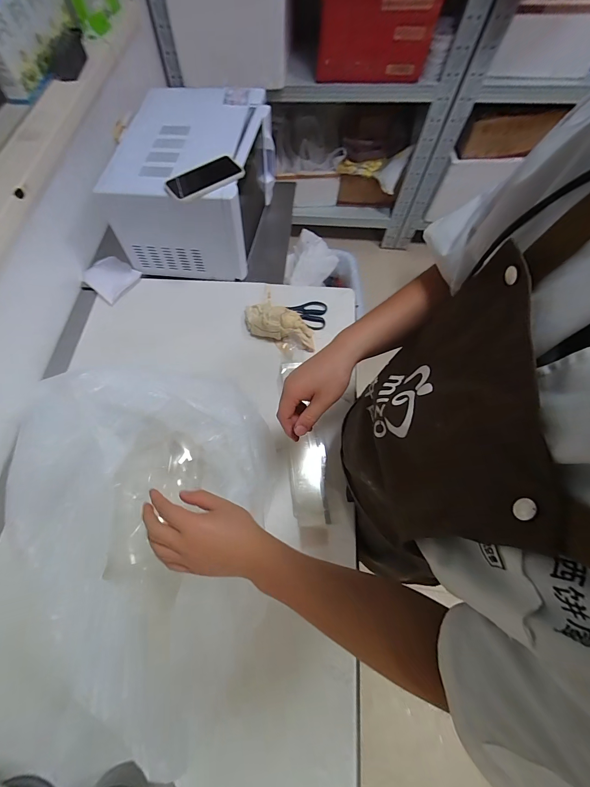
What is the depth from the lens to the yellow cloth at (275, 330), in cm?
77.1
